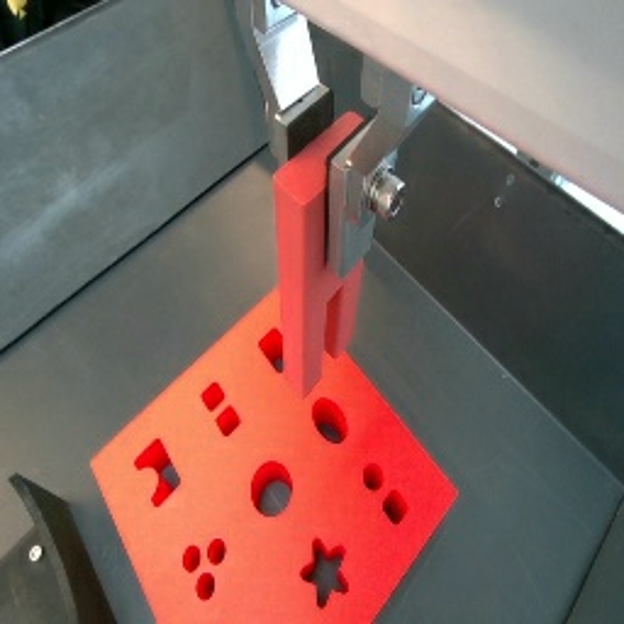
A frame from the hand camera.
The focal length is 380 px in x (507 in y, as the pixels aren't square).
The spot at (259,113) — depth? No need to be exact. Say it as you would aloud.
Fifty-seven centimetres.
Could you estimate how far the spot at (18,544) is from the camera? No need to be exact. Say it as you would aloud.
Thirty-five centimetres.
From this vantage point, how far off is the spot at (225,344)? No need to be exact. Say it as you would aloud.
Thirty-eight centimetres.
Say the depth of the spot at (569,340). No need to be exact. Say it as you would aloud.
Thirty-six centimetres.
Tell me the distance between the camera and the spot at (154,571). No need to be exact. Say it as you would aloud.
Thirty centimetres.
